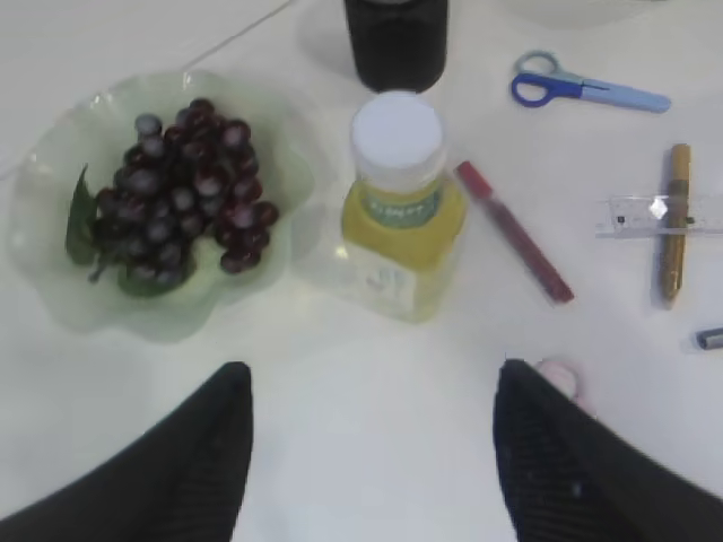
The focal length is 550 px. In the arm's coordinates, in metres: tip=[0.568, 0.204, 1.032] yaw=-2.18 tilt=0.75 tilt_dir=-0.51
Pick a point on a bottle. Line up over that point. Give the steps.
Bottle: pixel (399, 216)
Where the gripper would land: (400, 448)
Offset right in the picture ≈ 0.004 m
Offset up in the picture ≈ 0.096 m
Picture right, in the arm's axes = (cos(yaw), sin(yaw)) = (cos(-2.18), sin(-2.18)) = (-0.572, -0.820)
Picture up, in the arm's axes = (-sin(yaw), cos(yaw)) = (0.820, -0.572)
Move = offset right × picture right + offset up × picture up = 0.004 × (-0.572, -0.820) + 0.096 × (0.820, -0.572) = (0.076, -0.058) m
Target = tip + move = (0.568, 0.204) + (0.076, -0.058) = (0.644, 0.146) m
Length of the move = √(0.076² + (-0.058)²) = 0.096 m
Lined up already (within 0.02 m)? 0.096 ≥ 0.02, so no
